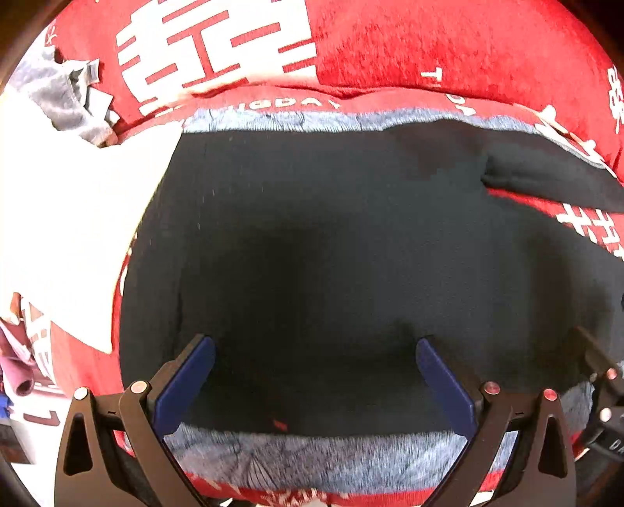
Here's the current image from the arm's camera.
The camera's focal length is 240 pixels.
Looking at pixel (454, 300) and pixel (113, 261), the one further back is pixel (113, 261).
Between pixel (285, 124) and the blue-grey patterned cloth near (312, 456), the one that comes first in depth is the blue-grey patterned cloth near (312, 456).
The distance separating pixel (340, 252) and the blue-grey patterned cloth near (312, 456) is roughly 12.1cm.
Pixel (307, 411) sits 11.4cm from the camera.
